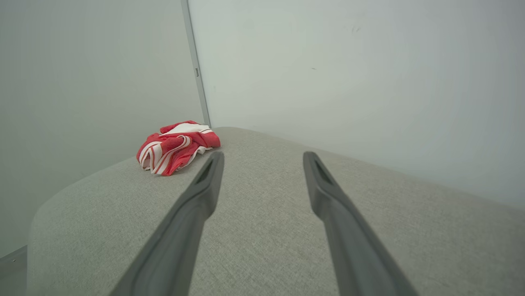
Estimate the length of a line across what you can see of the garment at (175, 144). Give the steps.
Actual span ~ 16.6 cm
Endpoints: (141, 165), (208, 126)
Apparent span = sqrt((208 - 141)**2 + (165 - 126)**2) = 78 px
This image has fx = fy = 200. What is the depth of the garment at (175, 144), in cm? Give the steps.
Distance = focal length * actual span / apparent span = 200 * 16.6 / 78 = 42.6 cm
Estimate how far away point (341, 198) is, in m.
0.075
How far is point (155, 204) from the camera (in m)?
0.316
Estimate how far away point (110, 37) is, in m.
0.672
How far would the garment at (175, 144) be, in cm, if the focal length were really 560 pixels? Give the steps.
Distance = focal length * actual span / apparent span = 560 * 16.6 / 78 = 119.2 cm
